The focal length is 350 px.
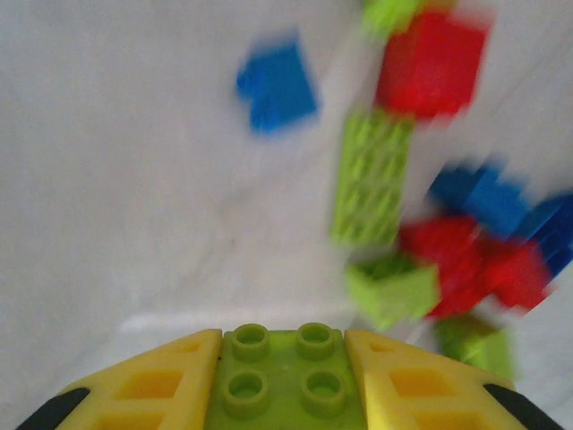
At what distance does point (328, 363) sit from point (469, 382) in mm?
28

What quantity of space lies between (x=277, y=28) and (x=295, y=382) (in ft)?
0.482

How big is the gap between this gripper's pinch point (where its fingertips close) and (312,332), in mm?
12

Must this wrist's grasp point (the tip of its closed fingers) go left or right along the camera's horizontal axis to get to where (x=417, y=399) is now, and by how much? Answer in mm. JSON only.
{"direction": "right", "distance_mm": 22}

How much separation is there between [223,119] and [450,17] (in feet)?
0.340

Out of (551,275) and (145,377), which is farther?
(551,275)

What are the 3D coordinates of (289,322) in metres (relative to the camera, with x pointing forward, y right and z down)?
(0.180, 0.004, 0.054)

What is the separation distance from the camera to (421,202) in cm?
18.6

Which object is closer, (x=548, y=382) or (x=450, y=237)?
(x=450, y=237)

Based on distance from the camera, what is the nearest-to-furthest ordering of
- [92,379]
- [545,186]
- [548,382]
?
[92,379] → [545,186] → [548,382]

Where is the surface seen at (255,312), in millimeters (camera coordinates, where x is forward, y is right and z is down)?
(175, -13, 48)

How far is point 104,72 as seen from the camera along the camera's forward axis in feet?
0.478

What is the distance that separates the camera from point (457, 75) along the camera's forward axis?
0.146m

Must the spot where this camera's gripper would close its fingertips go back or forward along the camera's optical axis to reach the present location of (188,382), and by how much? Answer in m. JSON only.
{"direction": "back", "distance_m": 0.029}

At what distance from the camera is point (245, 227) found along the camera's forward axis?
0.168 meters

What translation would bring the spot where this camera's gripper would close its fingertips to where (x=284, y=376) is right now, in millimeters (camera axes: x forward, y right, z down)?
(-18, 0, -1)

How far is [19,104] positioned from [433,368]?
0.172m

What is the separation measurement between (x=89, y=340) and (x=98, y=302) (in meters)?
0.019

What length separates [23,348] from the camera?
0.506ft

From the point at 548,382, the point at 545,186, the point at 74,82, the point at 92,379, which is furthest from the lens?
the point at 548,382

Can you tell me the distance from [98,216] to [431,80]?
0.502ft

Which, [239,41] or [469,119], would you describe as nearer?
[239,41]

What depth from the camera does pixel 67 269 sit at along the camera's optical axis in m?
0.154

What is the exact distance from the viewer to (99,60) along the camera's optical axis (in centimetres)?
14.5

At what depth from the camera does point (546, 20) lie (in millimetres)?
186

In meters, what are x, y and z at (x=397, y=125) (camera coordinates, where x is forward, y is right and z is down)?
(0.162, 0.053, -0.042)

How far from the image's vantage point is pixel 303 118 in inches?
5.29
